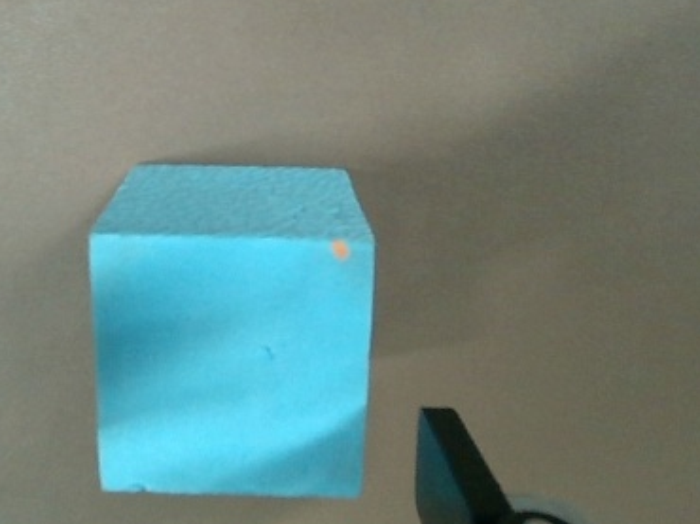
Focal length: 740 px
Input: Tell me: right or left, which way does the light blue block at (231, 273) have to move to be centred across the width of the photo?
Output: Right
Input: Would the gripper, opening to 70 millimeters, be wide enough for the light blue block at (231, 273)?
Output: Yep
